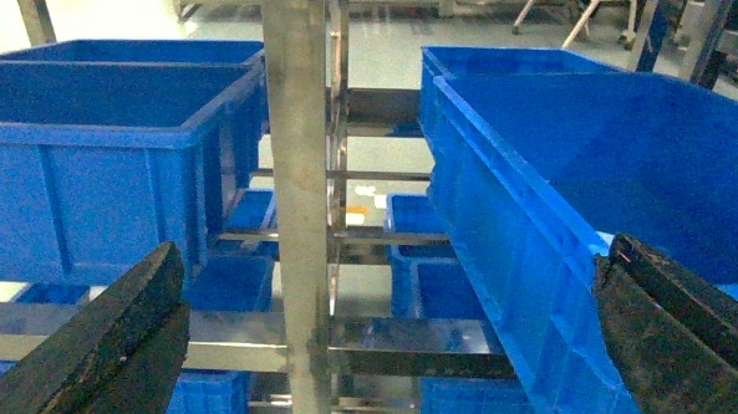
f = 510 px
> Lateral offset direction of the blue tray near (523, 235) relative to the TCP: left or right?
right
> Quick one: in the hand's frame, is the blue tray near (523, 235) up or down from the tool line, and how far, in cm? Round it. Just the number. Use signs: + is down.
18
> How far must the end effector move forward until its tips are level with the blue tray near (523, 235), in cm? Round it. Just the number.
22
